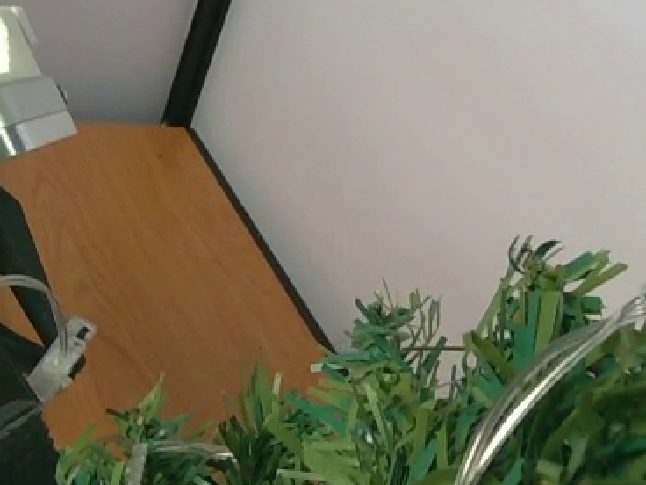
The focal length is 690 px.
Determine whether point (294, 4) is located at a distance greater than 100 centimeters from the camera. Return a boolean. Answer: false
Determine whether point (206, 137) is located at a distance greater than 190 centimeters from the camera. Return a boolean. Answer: false
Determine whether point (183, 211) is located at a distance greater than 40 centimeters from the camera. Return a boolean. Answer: true
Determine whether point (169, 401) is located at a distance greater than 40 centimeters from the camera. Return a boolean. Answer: true
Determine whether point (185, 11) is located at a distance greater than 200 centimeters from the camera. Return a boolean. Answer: false
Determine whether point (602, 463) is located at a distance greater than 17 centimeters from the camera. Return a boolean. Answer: false
